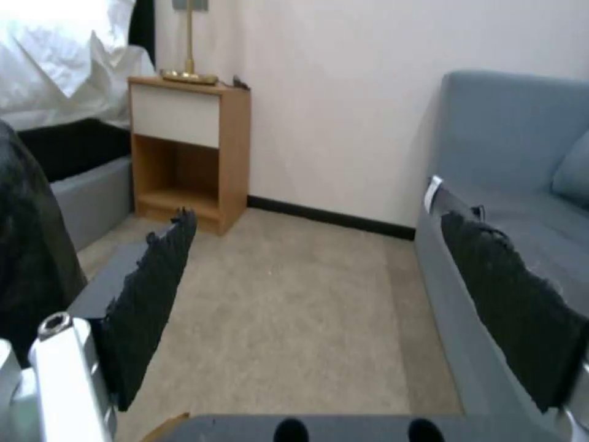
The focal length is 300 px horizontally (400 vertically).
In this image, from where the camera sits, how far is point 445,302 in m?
0.819

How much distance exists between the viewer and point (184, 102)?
1.128 m

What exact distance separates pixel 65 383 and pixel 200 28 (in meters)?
1.590

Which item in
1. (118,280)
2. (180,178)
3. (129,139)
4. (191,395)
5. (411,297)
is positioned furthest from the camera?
(180,178)

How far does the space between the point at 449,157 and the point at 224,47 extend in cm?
105.9

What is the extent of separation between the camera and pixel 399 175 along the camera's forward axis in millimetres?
1360

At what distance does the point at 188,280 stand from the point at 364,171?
85.3cm

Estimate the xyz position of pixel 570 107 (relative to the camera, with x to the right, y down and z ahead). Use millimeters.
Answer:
(950, -301, 1024)

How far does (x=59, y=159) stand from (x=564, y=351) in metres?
1.230

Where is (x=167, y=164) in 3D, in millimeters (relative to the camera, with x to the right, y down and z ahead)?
(-620, -213, 1448)

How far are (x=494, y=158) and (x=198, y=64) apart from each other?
4.355ft

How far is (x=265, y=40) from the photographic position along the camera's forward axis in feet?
4.472

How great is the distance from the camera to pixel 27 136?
85.7cm

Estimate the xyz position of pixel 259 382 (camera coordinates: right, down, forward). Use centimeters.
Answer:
(-8.1, 27.4, 68.3)

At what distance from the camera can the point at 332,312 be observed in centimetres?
91.9

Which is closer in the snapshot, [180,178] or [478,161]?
[478,161]

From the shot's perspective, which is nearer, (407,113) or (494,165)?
(494,165)

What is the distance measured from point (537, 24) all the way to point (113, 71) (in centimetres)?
162.1

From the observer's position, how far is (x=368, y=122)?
52.78 inches

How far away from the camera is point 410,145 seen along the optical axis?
4.339 feet

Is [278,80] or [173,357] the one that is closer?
[173,357]

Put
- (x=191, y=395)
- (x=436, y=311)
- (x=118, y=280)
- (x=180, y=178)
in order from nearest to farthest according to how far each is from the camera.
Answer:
(x=118, y=280) → (x=191, y=395) → (x=436, y=311) → (x=180, y=178)

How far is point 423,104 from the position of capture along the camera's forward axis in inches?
50.23
